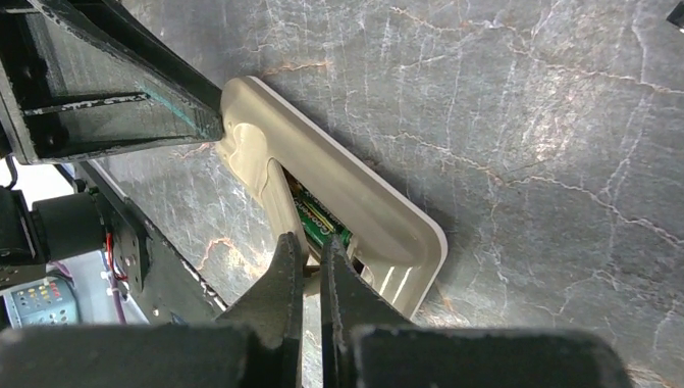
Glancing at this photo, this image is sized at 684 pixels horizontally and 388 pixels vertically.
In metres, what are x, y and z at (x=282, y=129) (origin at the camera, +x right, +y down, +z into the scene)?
(-0.024, -0.026, 0.179)

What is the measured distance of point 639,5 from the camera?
101mm

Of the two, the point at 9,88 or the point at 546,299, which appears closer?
the point at 546,299

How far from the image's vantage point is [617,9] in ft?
0.342

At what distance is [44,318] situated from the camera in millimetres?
682

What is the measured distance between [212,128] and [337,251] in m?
0.100

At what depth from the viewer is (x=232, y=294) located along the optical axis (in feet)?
0.928

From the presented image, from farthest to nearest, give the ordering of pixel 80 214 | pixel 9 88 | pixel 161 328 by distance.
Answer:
1. pixel 80 214
2. pixel 9 88
3. pixel 161 328

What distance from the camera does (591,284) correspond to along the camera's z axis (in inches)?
4.78

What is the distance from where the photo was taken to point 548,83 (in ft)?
0.388

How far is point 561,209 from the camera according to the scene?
0.404ft

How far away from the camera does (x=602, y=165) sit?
113mm

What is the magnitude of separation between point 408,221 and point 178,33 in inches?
7.83

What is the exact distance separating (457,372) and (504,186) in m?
0.110

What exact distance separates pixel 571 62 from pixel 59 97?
0.629 feet

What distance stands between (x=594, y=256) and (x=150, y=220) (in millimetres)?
344

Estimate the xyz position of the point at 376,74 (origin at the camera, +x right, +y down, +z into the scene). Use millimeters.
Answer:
(12, -43, 159)

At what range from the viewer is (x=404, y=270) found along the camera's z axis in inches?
5.65

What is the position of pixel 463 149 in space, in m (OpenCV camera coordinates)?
(0.038, -0.014, 0.141)

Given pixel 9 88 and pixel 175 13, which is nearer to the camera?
pixel 9 88

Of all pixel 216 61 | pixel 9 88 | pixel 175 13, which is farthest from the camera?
pixel 175 13

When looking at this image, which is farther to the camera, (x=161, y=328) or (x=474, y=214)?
(x=474, y=214)

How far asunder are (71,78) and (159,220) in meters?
0.192
